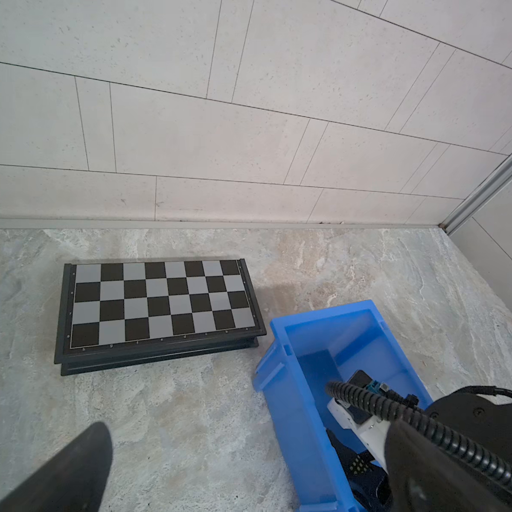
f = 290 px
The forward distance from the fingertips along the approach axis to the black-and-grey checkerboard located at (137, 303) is 24 centimetres.
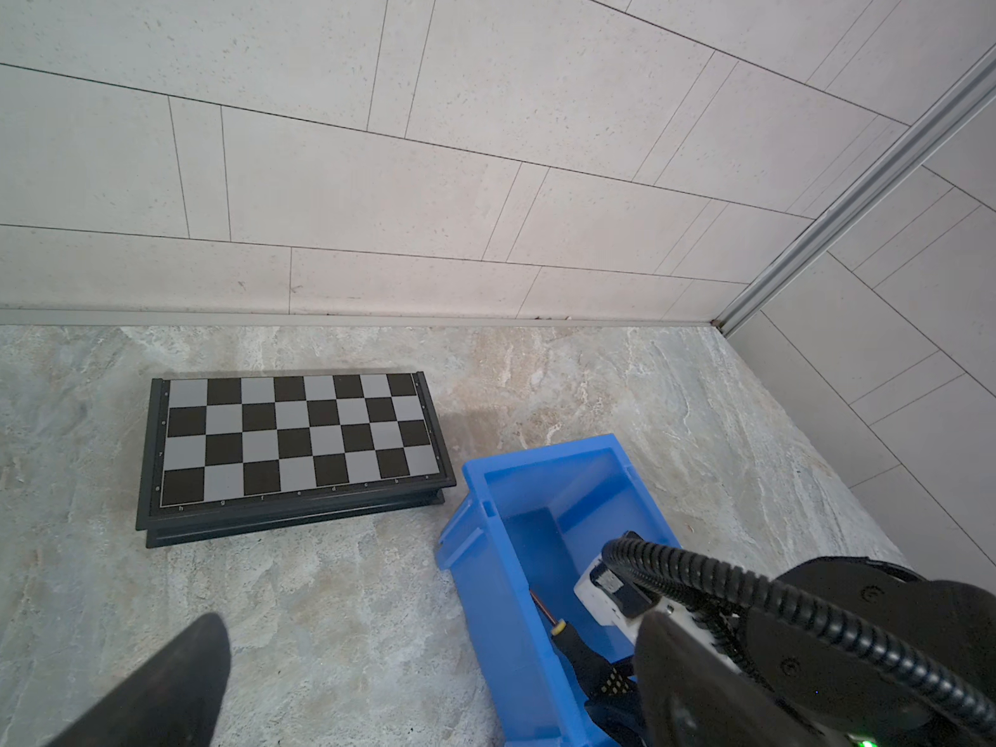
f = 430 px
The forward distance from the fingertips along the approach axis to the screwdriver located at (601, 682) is 10 centimetres.
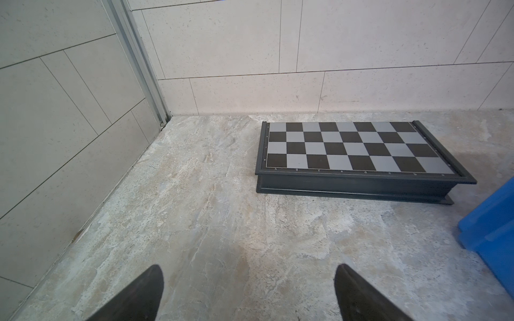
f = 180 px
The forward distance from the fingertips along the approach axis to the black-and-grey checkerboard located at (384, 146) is 17 centimetres.
